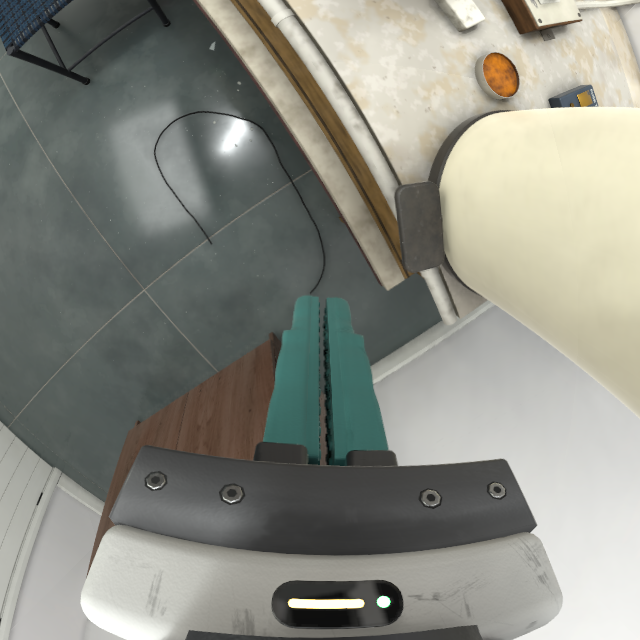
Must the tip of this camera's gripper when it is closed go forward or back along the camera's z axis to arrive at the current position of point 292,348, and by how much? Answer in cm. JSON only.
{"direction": "back", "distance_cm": 5.1}

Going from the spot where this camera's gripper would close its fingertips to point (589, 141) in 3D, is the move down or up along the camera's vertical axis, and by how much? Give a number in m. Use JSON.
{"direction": "up", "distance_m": 0.115}

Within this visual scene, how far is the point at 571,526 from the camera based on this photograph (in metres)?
0.516

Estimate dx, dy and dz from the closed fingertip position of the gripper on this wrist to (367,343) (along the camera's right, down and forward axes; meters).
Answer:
(0.195, 0.101, 1.173)

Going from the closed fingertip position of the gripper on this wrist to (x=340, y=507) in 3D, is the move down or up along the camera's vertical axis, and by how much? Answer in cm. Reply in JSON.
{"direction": "down", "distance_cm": 3.8}

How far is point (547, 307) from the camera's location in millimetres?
206

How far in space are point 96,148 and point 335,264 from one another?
956mm

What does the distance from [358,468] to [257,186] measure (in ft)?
3.509

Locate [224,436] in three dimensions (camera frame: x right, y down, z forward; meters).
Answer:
(-0.264, 0.322, 0.846)

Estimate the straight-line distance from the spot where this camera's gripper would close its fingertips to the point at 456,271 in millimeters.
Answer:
255

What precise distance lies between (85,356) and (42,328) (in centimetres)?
23.7

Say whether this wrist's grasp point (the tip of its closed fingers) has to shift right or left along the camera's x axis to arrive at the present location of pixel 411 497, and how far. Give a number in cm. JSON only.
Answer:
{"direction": "right", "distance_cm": 1.7}

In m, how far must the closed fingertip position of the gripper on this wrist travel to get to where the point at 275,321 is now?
1.069

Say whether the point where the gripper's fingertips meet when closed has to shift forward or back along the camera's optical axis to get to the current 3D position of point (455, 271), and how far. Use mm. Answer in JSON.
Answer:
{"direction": "forward", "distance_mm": 196}

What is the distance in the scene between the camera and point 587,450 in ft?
2.060

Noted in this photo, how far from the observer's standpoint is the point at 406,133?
0.313m

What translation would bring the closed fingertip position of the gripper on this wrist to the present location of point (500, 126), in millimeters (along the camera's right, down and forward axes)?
(172, -180, 75)

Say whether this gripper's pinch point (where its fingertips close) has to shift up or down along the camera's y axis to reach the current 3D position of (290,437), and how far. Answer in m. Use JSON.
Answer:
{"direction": "down", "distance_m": 0.034}

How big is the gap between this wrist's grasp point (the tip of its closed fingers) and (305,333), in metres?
0.043

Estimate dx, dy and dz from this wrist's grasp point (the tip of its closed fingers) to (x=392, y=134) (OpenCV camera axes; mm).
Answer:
(78, -196, 143)
